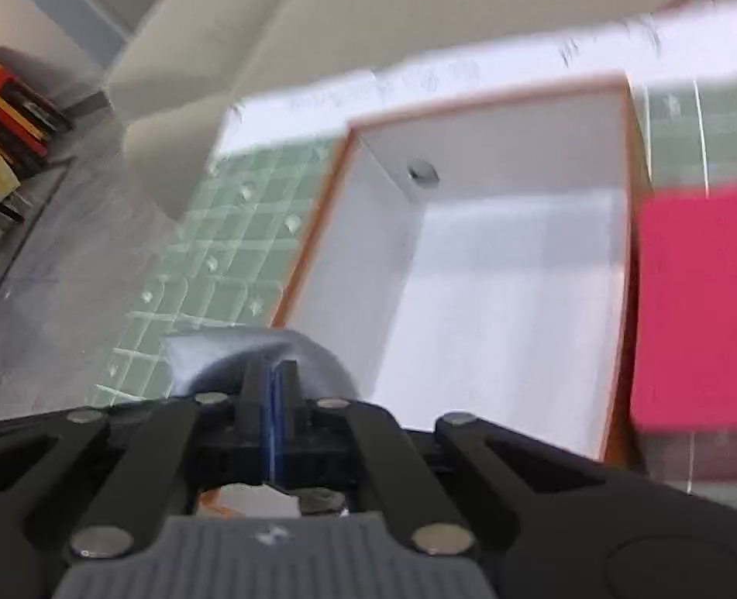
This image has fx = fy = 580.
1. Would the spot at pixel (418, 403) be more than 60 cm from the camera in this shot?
No
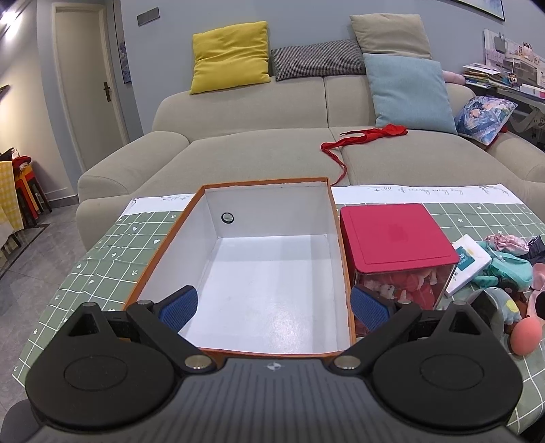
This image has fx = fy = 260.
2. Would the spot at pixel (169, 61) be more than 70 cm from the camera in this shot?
Yes
